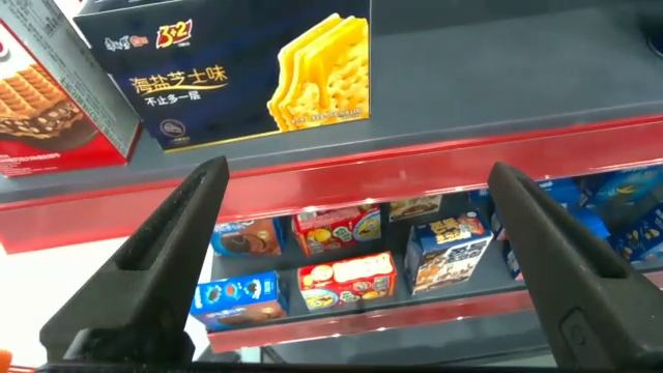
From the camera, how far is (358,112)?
24.7cm

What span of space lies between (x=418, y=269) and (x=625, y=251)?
0.375 metres

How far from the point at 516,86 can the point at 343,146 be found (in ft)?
0.488

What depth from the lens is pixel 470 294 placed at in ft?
1.835

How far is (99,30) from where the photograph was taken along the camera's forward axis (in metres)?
0.175

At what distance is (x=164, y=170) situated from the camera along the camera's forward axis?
0.794ft

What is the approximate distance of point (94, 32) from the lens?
0.576 feet

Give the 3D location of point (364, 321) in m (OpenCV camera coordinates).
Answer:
(0.048, 0.215, 0.564)

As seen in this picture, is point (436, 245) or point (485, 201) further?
point (485, 201)

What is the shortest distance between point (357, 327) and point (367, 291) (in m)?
0.079

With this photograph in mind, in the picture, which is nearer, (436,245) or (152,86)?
(152,86)

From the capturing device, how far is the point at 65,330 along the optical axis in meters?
0.065

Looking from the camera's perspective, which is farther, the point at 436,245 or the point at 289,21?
the point at 436,245

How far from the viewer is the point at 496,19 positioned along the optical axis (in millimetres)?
331

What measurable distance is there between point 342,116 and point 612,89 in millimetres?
208

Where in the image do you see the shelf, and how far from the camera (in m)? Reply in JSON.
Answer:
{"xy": [467, 84], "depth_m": 0.274}

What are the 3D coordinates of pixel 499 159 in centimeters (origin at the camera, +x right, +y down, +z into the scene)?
(11.8, -2.3, 24.6)

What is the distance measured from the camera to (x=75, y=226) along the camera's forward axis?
249 millimetres
